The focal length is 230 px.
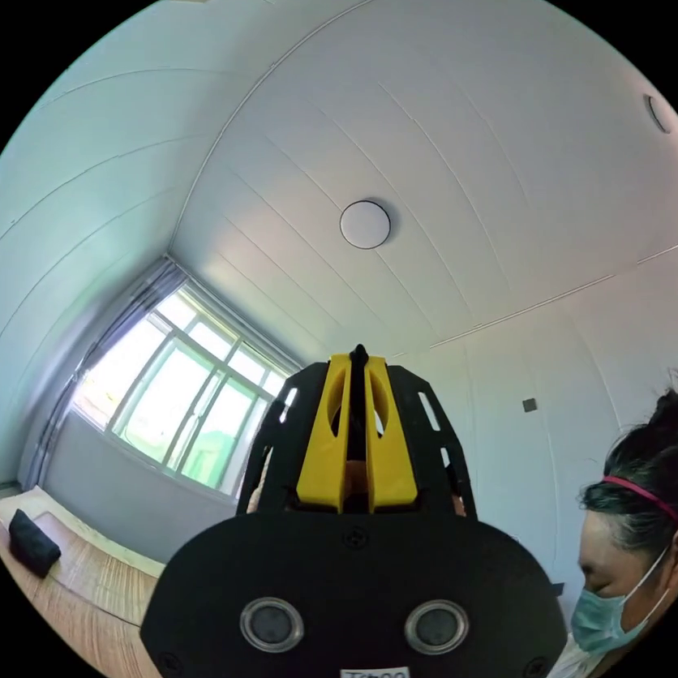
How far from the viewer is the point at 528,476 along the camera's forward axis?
1.328 m

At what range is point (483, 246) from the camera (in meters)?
1.917

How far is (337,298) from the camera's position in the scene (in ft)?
9.283

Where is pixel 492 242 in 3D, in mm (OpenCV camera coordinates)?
(1491, -1000, 1851)

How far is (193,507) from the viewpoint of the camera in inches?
75.81

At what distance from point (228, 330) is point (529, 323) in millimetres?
4298

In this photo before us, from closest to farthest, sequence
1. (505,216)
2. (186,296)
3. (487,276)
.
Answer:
(505,216)
(487,276)
(186,296)

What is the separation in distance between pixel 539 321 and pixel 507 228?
1.317 metres

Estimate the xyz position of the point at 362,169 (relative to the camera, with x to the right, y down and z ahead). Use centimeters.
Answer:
(17.1, -146.9, 168.9)

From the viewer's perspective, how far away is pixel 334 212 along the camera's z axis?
204.4cm

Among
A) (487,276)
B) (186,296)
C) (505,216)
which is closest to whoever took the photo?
(505,216)

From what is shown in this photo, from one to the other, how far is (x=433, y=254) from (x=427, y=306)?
0.706m

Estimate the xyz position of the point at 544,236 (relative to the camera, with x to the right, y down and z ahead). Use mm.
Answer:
(2016, -1099, 1590)

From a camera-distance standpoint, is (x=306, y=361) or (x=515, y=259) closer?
(x=515, y=259)

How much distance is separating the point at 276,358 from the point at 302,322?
0.868 metres

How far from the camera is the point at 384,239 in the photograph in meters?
2.118

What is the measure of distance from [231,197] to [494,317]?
3369 millimetres

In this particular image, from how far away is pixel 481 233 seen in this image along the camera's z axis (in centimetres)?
183.3

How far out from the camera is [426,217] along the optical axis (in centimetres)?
188.5

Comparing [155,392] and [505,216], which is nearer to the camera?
[505,216]

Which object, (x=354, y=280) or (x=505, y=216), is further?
(x=354, y=280)

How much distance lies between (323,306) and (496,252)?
83.99 inches

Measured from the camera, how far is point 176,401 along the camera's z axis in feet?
8.217
